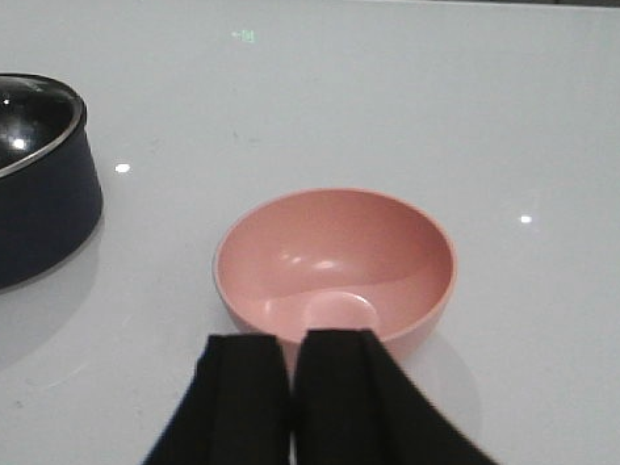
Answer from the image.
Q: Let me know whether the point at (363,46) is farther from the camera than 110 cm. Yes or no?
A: No.
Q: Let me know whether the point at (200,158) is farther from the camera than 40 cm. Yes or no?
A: Yes.
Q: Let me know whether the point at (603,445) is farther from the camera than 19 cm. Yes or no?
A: Yes.
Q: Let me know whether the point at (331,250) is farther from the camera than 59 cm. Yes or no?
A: No.
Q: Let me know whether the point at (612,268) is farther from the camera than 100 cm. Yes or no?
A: No.
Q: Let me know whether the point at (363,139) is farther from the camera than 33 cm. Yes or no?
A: Yes.
